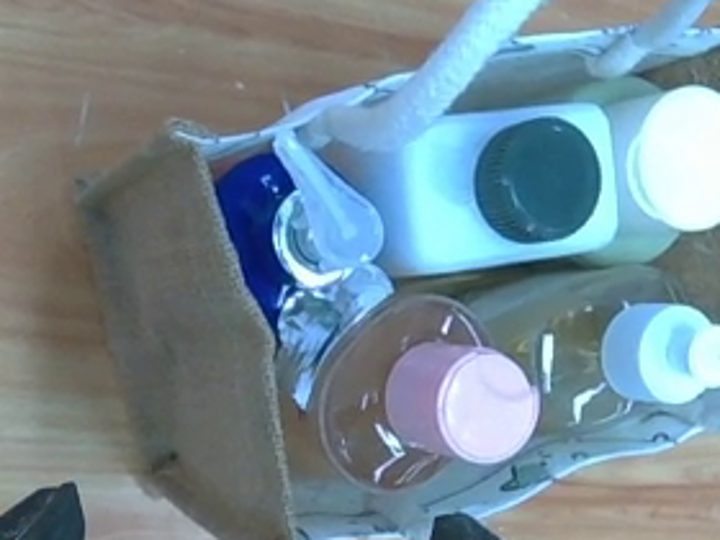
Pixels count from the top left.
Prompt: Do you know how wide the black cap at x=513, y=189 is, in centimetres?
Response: 3.7 cm

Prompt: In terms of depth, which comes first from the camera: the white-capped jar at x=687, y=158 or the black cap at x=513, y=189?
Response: the black cap

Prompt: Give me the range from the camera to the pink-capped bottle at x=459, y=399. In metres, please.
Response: 0.255 m

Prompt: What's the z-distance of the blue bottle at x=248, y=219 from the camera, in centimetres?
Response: 29.9 cm

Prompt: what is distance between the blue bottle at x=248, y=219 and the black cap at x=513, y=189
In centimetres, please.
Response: 7.7 cm

